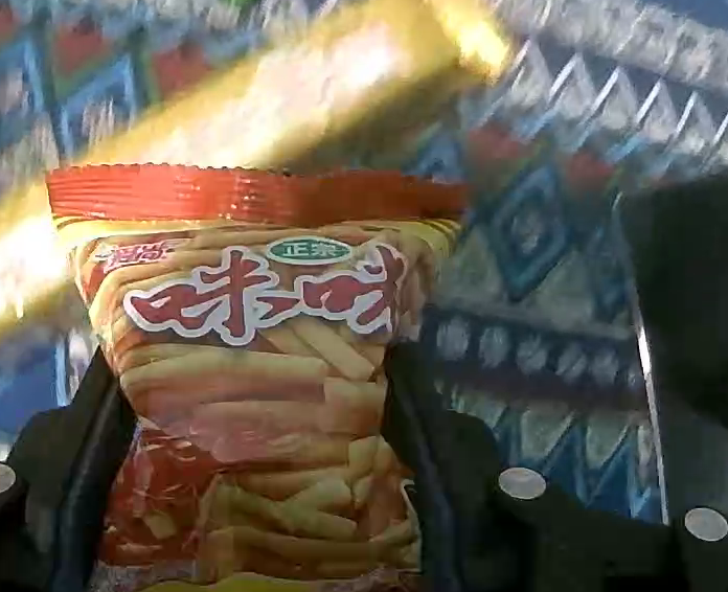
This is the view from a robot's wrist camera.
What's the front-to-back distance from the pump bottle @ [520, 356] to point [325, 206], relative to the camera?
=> I don't see the pump bottle anywhere in the frame.
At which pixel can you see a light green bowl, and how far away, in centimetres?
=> I'd need a view that shows the light green bowl, and this one doesn't.
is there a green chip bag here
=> no
